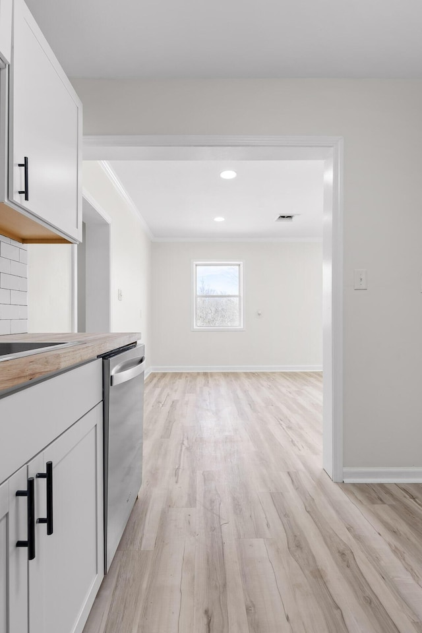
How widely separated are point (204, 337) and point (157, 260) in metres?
1.68

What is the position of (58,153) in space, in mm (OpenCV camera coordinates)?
(-645, -689, 1645)

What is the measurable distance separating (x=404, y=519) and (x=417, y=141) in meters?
2.13

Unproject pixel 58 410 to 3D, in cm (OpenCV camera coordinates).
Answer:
(-36, 22, 92)

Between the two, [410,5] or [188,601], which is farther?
[410,5]

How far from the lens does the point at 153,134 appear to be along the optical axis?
2.35 meters

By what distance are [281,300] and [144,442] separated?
4909mm

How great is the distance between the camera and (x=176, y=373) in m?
7.06

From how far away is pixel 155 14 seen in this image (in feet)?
6.12

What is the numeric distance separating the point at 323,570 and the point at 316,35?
246cm

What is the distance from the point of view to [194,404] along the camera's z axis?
4.36 m

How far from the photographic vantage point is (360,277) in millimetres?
2365

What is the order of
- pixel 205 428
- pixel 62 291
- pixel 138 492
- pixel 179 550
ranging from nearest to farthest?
pixel 179 550
pixel 138 492
pixel 62 291
pixel 205 428

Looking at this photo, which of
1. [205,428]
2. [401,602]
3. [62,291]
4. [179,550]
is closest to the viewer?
[401,602]

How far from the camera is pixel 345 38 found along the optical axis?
2.03m

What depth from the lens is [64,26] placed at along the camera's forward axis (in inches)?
76.7

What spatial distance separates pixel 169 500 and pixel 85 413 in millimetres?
1150

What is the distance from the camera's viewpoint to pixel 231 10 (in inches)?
72.3

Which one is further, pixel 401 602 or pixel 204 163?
pixel 204 163

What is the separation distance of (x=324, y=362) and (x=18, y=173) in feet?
6.59

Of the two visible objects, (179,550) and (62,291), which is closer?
(179,550)

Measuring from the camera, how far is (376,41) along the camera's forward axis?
206cm

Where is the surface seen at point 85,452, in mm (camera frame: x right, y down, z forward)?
(-360, 390, 1116)
